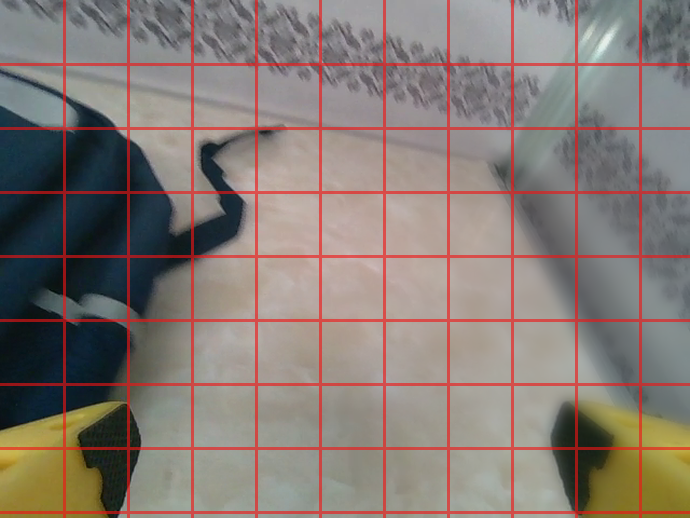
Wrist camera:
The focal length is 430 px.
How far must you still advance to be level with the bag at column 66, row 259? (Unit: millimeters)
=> 111 millimetres.
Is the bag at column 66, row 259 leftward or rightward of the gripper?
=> Left.
